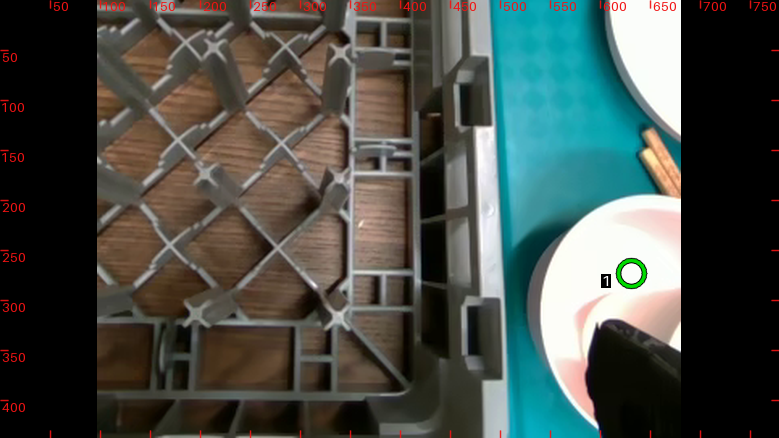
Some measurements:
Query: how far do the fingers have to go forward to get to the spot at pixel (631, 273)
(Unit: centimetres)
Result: about 14.0 cm
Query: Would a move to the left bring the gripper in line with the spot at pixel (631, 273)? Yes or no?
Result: no
